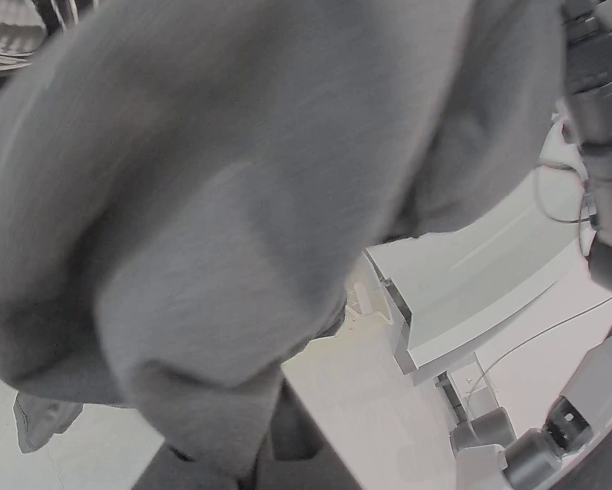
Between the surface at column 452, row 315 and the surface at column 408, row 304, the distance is 75.2 cm.
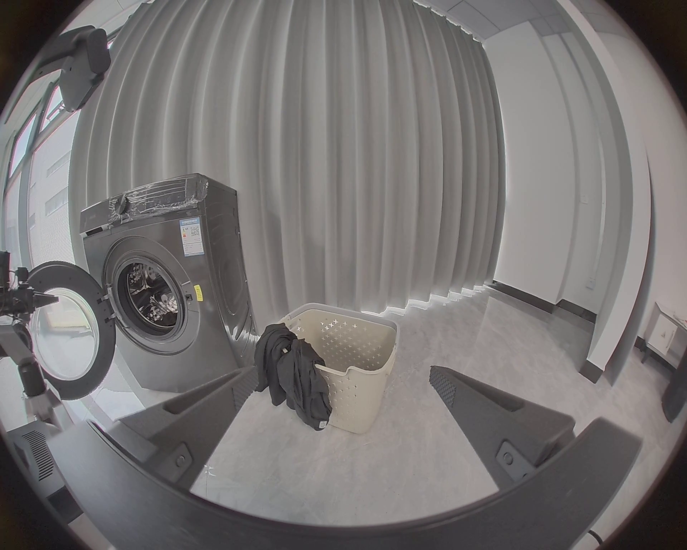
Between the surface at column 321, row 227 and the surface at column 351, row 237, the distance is 18.7 cm.
